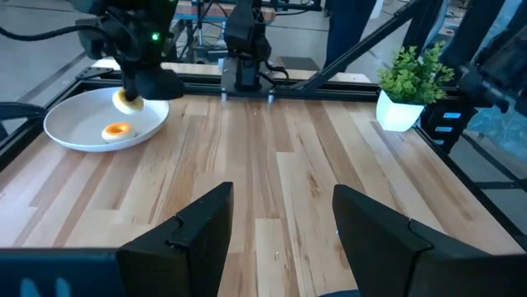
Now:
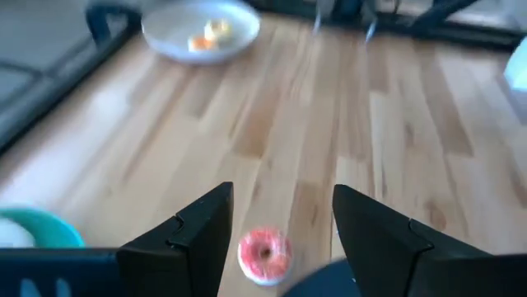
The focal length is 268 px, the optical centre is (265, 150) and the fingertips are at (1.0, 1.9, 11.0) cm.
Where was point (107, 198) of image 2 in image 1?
out of view
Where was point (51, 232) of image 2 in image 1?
out of view
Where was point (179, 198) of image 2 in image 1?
out of view
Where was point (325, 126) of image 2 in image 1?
[241, 192]
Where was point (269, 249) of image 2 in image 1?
out of view
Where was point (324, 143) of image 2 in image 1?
[241, 209]
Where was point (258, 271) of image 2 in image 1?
out of view
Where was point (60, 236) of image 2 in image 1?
out of view
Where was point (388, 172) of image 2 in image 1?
[300, 224]
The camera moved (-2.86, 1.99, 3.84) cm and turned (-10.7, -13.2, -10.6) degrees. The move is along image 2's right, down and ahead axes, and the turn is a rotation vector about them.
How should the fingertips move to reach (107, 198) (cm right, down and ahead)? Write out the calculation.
In image 1: out of view, so can't triangulate
Depth by eye ≈ 27.0 cm
Right of the camera ≈ -16.1 cm
Down from the camera ≈ 4.8 cm
From the fingertips = (right, down, depth) − fingertips = (-16.1, 4.8, 27.0) − (1.0, 1.9, 11.0) = (-17.1, 2.9, 16.0) cm
Between the fingers? no
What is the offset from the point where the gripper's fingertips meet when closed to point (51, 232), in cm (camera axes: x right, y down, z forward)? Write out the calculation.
In image 1: out of view, so can't triangulate
Depth by eye ≈ 22.5 cm
Right of the camera ≈ -18.2 cm
Down from the camera ≈ 6.9 cm
From the fingertips = (right, down, depth) − fingertips = (-18.2, 6.9, 22.5) − (1.0, 1.9, 11.0) = (-19.2, 5.0, 11.5) cm
Between the fingers? no
